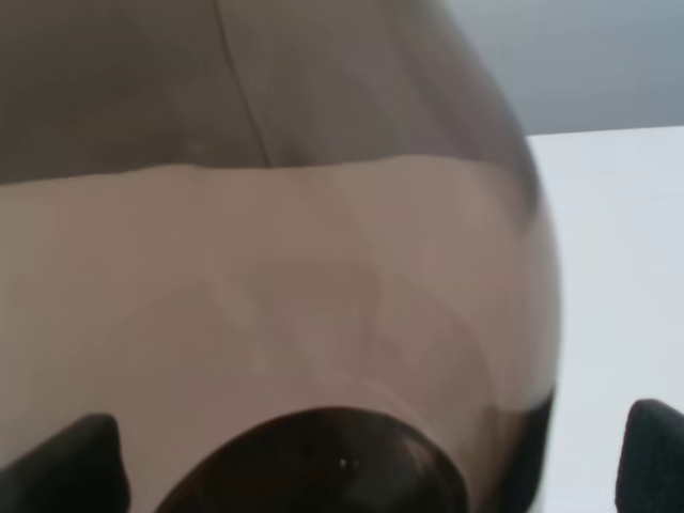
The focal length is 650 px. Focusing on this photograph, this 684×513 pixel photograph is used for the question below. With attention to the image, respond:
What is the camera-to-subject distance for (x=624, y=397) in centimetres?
23.0

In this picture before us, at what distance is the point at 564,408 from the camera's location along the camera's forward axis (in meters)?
0.23

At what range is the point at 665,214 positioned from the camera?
290 millimetres

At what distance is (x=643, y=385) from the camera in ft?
0.76
